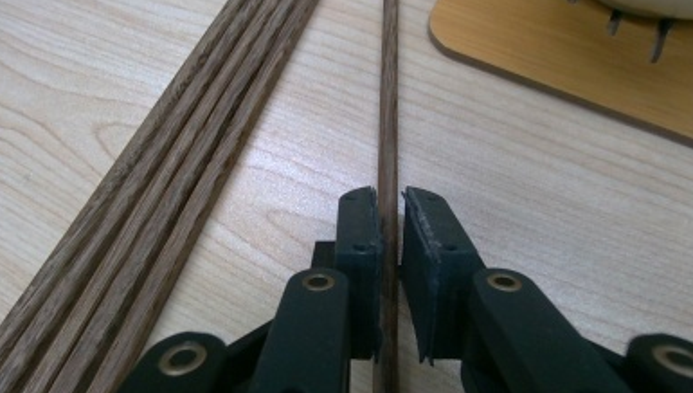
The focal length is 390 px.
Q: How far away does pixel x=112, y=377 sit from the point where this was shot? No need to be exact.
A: approximately 11 centimeters
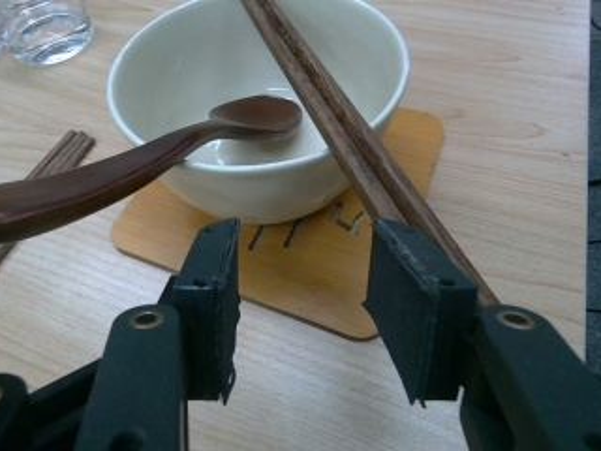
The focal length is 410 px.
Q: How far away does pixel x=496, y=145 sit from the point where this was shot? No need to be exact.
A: approximately 23 centimeters
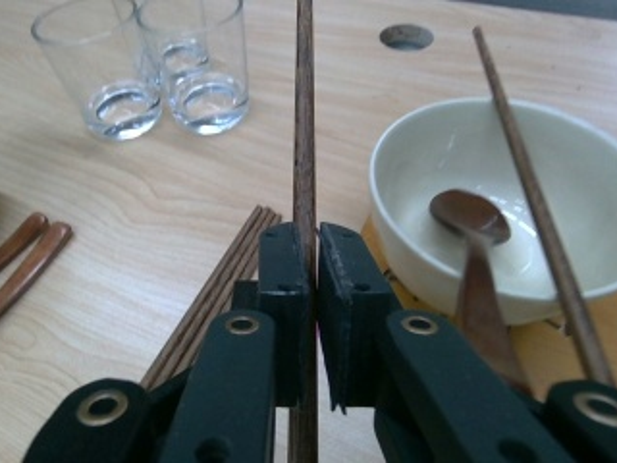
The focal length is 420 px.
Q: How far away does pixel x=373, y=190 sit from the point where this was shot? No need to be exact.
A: approximately 19 centimeters
